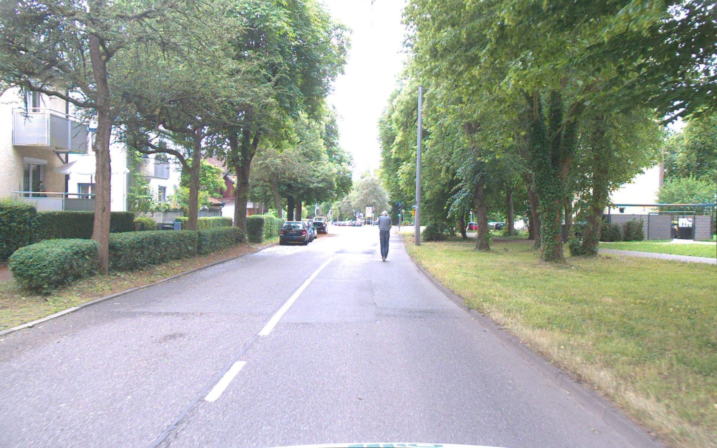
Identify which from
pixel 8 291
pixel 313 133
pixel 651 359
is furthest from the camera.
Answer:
pixel 313 133

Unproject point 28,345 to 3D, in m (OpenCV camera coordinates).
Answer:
(-4.17, 1.48, 7.48)

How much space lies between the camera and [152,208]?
3429cm

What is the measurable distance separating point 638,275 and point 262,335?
41.9ft

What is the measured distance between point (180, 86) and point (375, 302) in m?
8.60

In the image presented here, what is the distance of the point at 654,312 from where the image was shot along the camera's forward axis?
32.6ft

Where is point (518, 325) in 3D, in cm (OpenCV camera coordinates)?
(215, 139, 839)

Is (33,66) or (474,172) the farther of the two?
(474,172)

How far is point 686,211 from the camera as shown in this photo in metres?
54.1

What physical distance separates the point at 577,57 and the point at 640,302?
6450mm

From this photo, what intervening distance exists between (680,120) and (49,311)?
31.0 ft

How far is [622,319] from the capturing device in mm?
9163

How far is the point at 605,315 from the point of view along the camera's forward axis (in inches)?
380

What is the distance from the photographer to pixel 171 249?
1822cm

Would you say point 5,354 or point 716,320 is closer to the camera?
point 5,354

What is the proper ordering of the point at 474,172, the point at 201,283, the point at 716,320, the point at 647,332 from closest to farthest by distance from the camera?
the point at 647,332
the point at 716,320
the point at 201,283
the point at 474,172

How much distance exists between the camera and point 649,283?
14.7 metres

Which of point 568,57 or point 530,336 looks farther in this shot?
point 530,336

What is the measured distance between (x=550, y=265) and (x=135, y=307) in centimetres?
1320

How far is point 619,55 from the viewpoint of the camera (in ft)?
22.1

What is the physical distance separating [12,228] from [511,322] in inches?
548

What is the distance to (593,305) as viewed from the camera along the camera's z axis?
10640mm

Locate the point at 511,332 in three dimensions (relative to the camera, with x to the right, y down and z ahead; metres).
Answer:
(1.99, 1.45, 8.21)
